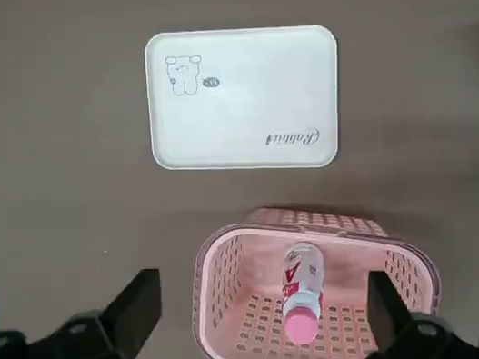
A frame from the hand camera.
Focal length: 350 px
(1) Do you think the cap at pixel 300,324 is too wide for the gripper fingers if they open to 3 inches?
Solution: Nope.
(2) Given the location of the pink basket at pixel 238,320, what camera-frame translation (left/right, up/down, forward/back) would bring the bottle at pixel 303,285 to it? Measure in inches. A rough figure will do.
Solution: Left by 4 inches, down by 3 inches and forward by 4 inches.
(3) The bottle at pixel 303,285 needs to end up where the cap at pixel 300,324 is; how far left/right, up/down and forward/back should it go by the camera's axes? Measure in inches. A rough figure will do.
Solution: Left by 0 inches, down by 1 inch and back by 2 inches.
